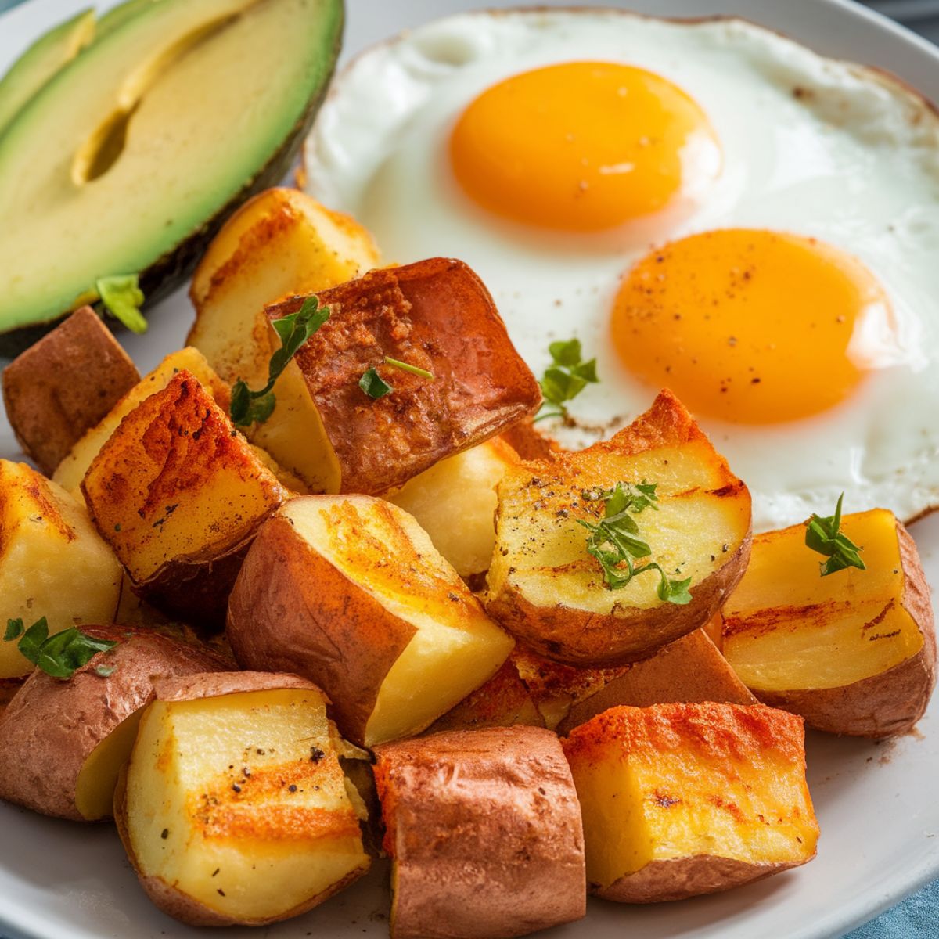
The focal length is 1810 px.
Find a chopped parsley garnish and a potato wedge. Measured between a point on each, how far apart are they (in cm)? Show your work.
Chopped parsley garnish: at (278, 362), depth: about 27.8 cm
Potato wedge: at (362, 614), depth: about 24.9 cm
Gap across the image: about 3.9 cm
Depth gap = 27.8 - 24.9 = 2.9 cm
Total distance = sqrt(gap across the image^2 + depth gap^2) = sqrt(3.9^2 + 2.9^2) = 4.9 cm
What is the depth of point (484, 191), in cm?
37.9
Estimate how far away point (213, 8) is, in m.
0.382
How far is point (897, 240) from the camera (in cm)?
37.2
